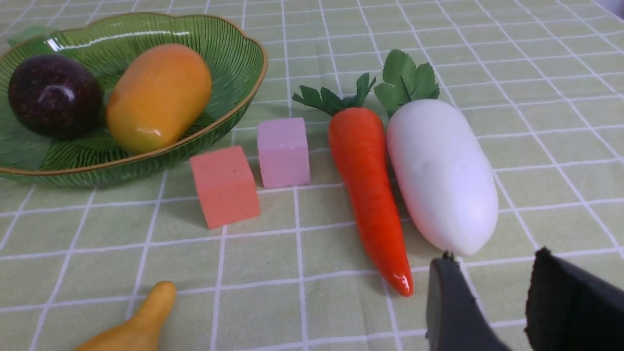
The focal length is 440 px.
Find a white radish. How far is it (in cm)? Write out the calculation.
Pixel: (440, 164)
Opposite edges: (400, 191), (489, 163)
Size in the image = √((489 − 400)² + (191 − 163)²) = 93 px
Real size ≈ 6.1 cm
Distance = focal length × real size / size in the image = 440 × 6.1 / 93 = 28.9 cm
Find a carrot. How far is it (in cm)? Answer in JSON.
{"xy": [356, 133], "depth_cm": 32.9}
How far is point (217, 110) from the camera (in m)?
0.40
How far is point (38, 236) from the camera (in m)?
0.31
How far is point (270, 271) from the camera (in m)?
0.28
